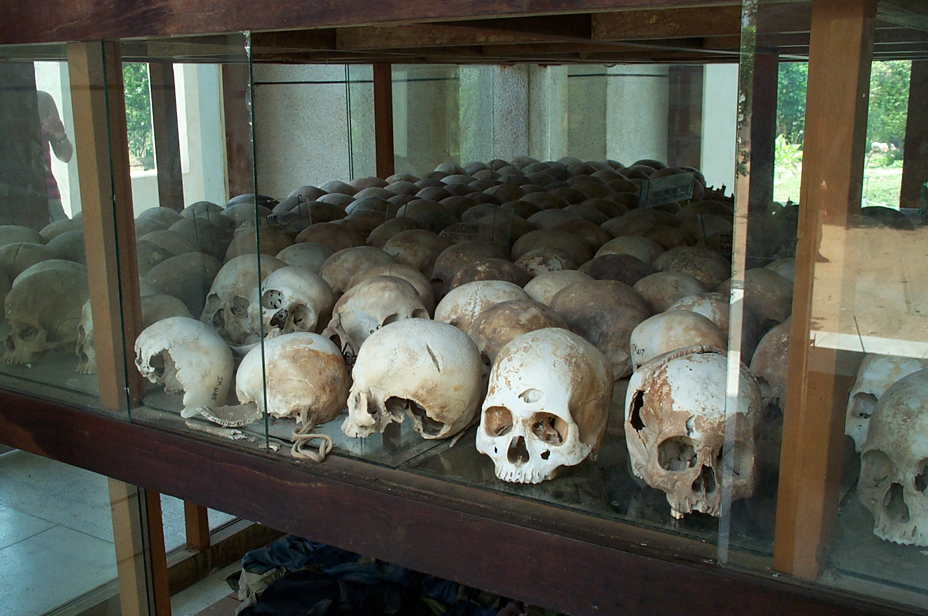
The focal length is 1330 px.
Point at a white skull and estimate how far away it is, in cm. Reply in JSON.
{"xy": [690, 429], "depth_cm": 152.0}
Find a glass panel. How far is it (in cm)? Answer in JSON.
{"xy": [197, 234], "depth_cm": 185.5}
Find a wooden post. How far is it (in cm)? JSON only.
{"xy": [107, 217], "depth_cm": 184.4}
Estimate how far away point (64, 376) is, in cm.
196.5
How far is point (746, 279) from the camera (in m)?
1.381
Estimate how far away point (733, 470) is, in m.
1.419
